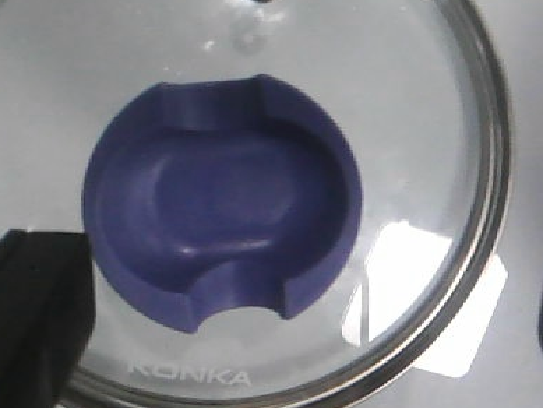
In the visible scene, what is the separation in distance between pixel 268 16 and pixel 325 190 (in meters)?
0.068

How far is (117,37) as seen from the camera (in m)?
0.203

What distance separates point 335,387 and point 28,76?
137 mm

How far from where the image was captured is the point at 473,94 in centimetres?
21.2

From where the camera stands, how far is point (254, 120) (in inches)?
6.25

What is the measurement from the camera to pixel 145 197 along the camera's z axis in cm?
16.2

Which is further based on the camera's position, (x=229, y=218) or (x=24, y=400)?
(x=229, y=218)

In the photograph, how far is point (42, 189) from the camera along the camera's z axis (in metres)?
0.213

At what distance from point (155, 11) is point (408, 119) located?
8.5 cm

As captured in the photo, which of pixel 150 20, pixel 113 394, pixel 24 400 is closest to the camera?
pixel 24 400

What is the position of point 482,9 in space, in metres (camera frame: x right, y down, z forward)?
(0.066, -0.061, 0.207)

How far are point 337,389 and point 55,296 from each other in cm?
15.7

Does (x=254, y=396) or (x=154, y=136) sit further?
(x=254, y=396)

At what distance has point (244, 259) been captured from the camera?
0.550ft

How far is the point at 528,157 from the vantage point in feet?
0.724

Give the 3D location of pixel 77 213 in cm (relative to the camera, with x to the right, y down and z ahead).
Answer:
(-5.9, 0.2, 21.5)

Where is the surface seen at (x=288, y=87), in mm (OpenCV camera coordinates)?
(4, -26, 154)

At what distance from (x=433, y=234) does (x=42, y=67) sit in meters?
0.132

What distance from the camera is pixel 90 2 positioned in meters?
0.200

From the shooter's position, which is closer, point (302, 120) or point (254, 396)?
point (302, 120)

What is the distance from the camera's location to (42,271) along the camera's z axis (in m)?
0.094

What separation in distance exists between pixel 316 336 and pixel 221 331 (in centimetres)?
3.1

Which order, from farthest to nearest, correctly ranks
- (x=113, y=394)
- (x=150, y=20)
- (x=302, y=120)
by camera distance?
1. (x=113, y=394)
2. (x=150, y=20)
3. (x=302, y=120)
